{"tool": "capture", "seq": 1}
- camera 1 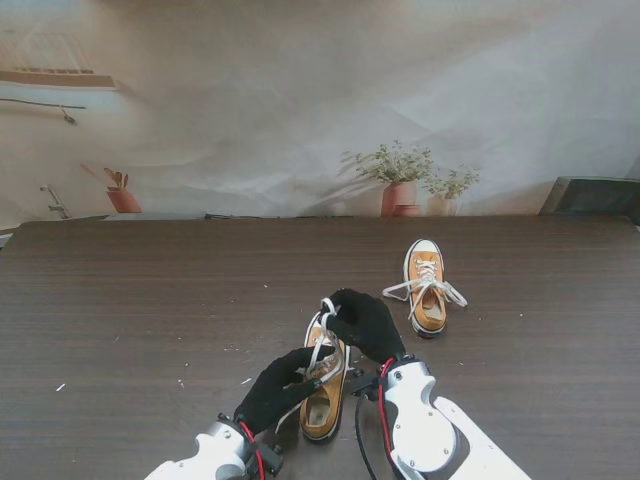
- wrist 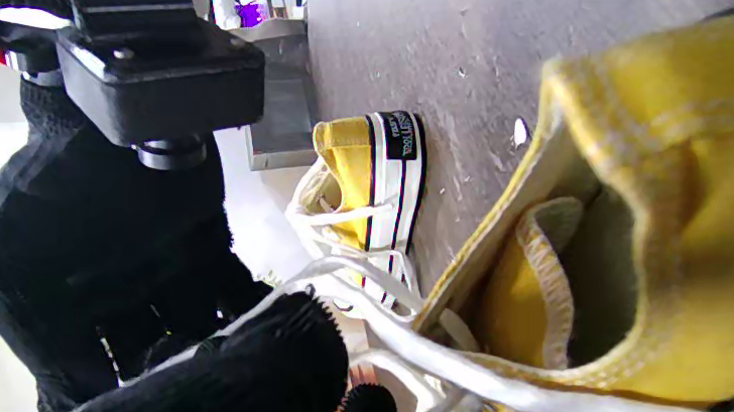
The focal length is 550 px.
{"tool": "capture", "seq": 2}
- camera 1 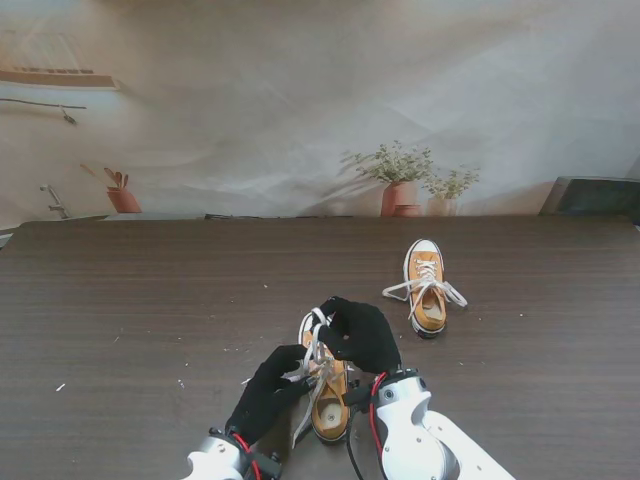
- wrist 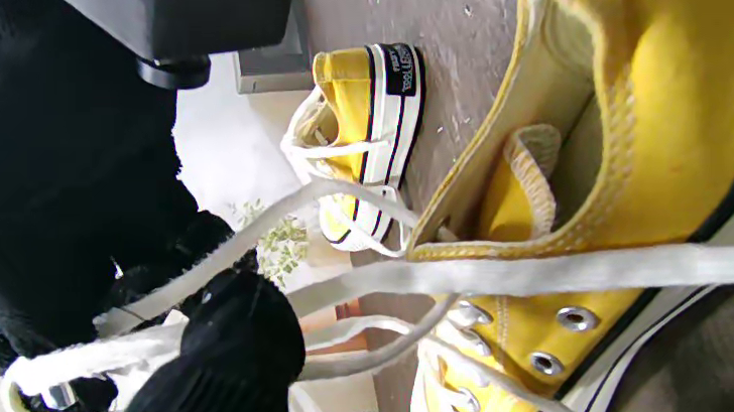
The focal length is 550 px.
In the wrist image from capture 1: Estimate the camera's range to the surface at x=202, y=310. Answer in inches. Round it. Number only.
8
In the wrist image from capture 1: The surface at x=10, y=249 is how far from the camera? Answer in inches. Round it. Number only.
6
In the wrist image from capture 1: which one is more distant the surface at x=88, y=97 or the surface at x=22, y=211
surface at x=22, y=211
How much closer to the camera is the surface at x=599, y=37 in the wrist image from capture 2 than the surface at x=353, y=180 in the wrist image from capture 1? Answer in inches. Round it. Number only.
10
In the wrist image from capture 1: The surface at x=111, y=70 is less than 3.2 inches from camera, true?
no
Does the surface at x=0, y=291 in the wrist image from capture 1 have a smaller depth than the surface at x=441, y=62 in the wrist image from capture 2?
yes
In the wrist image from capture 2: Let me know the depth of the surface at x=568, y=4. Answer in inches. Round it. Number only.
4
